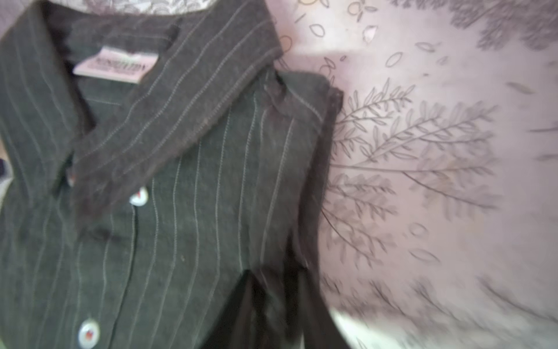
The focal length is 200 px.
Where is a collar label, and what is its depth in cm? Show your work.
Location: (116, 65)
Edges: (112, 80), (117, 48)
Apparent size = sqrt((117 - 112)^2 + (80 - 48)^2) = 32 px
Actual size: about 1.9 cm
Depth = focal length * actual size / apparent size = 200 * 1.9 / 32 = 11.9 cm
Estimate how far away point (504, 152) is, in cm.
8.0
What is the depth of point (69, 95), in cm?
11.6
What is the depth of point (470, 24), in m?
0.081
